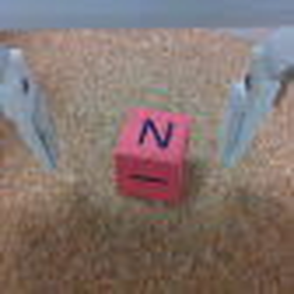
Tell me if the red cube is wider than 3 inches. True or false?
False

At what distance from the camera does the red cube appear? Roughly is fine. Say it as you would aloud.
Seven inches

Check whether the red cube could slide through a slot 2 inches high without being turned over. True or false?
True

